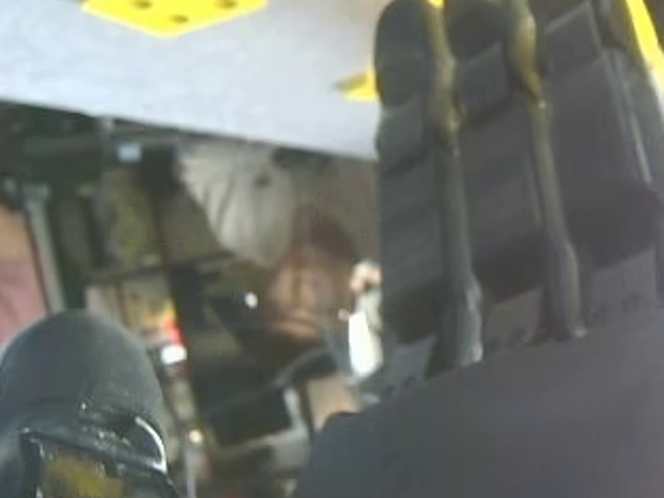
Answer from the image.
| nearer item, the surface at column 128, row 47 vs the surface at column 213, row 350 | The surface at column 128, row 47. |
| nearer item, the surface at column 216, row 86 vs the surface at column 260, row 422 | The surface at column 216, row 86. |
| nearer item, the surface at column 218, row 467 vs the surface at column 92, row 69 | The surface at column 92, row 69. |
